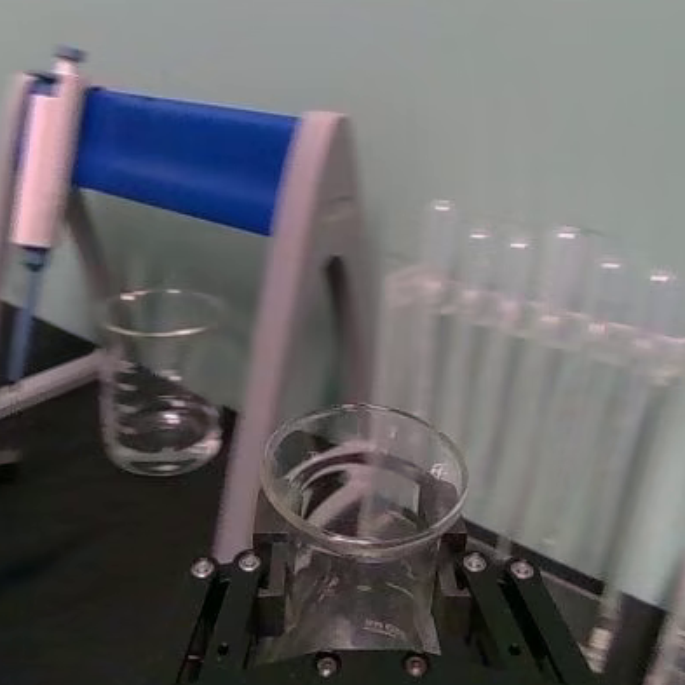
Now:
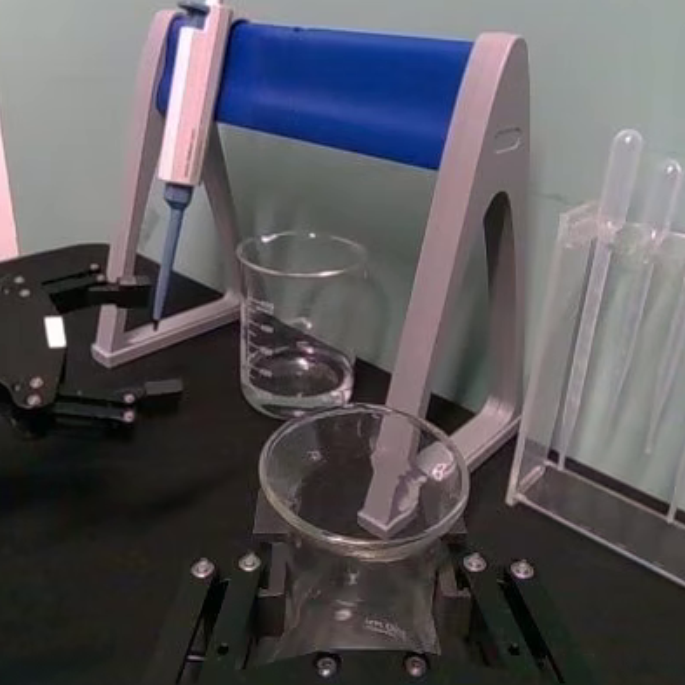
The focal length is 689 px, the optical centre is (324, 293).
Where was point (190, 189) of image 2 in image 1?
[46, 250]
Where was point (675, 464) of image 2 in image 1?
[513, 502]
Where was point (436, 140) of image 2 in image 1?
[272, 208]
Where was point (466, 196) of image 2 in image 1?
[298, 261]
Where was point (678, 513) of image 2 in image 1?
[516, 547]
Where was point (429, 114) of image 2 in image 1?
[261, 182]
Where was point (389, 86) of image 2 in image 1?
[230, 156]
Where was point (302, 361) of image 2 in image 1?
[169, 416]
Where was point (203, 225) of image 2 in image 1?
[74, 280]
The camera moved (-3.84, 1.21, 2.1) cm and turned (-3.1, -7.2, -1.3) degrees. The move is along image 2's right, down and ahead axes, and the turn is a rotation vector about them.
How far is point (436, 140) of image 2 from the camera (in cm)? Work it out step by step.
Same point in image 1: (272, 208)
Lens distortion: small
Without the rotation = (272, 208) rotated by (3.1, 7.2, 1.3) degrees = (361, 170)
Parallax in x = 361 - 436 = -75 px
Pixels from centre = 361 - 324 = 37 px
Depth = (focal length * move right - pixels from centre * move ahead) / parallax = (689 * (-3.84) - 37 * 2.1) / (-75) = (-2645.76 - 77.7) / (-75) = -2723.46 / (-75) = 36.3 cm
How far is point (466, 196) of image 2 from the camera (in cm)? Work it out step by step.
Same point in image 1: (298, 261)
Lens distortion: small
Without the rotation = (298, 261) rotated by (3.1, 7.2, 1.3) degrees = (386, 224)
Parallax in x = 386 - 466 = -80 px
Pixels from centre = 386 - 324 = 62 px
Depth = (focal length * move right - pixels from centre * move ahead) / parallax = (689 * (-3.84) - 62 * 2.1) / (-80) = (-2645.76 - 130.2) / (-80) = -2775.96 / (-80) = 34.7 cm
